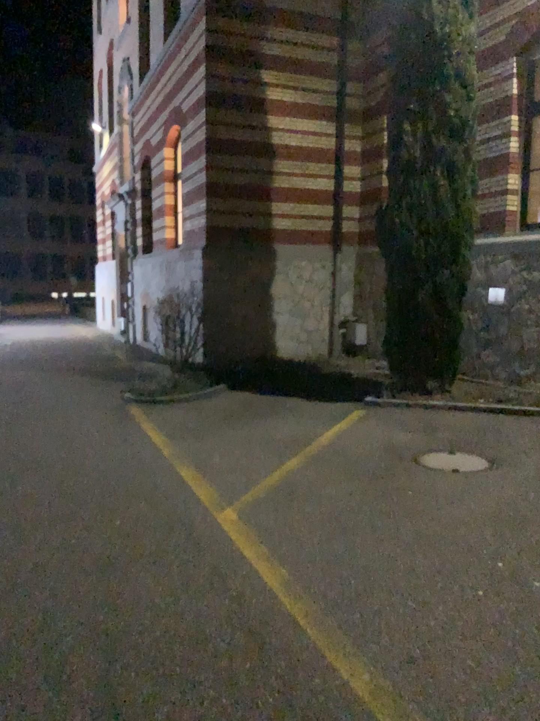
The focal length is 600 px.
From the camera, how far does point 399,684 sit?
92.4 inches

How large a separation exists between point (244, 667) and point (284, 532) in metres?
1.36

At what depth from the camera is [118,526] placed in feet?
13.2

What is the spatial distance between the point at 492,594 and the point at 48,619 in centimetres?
218

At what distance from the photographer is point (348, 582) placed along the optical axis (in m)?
3.15

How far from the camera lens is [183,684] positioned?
239 centimetres

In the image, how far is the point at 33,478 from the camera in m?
4.91

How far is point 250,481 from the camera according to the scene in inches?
189

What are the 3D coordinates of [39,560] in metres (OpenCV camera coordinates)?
(-1.34, 1.21, 3.53)

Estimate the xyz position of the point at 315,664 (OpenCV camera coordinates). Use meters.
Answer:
(0.19, 1.28, 2.49)

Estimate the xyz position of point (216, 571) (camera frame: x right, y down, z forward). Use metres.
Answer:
(-0.29, 1.20, 3.32)

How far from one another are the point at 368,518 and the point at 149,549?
145 centimetres

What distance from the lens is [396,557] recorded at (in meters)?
3.43

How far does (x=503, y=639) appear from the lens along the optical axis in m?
2.63

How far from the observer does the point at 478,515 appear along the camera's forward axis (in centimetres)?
403
